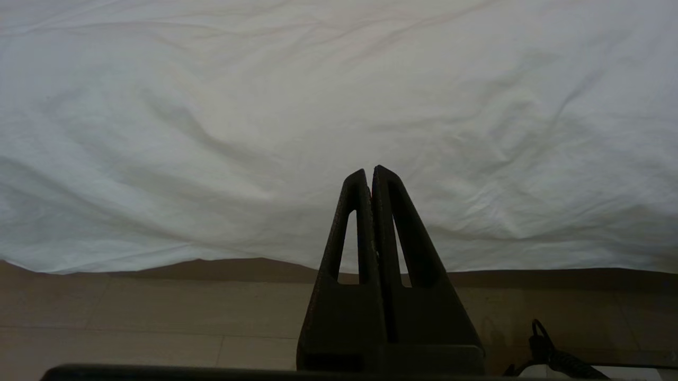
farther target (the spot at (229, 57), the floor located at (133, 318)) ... The floor located at (133, 318).
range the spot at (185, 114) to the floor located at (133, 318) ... 65.5 cm.
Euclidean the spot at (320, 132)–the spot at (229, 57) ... 13.7 cm.
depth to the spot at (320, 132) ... 32.0 cm.
